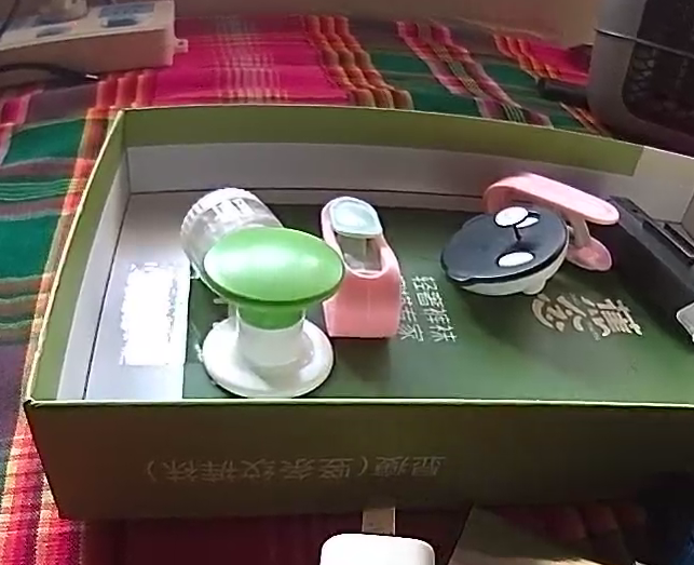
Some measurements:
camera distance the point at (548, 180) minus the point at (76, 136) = -40mm
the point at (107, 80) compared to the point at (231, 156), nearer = the point at (231, 156)
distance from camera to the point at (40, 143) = 271mm
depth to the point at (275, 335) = 161mm
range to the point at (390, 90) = 342mm
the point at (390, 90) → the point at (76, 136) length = 158mm
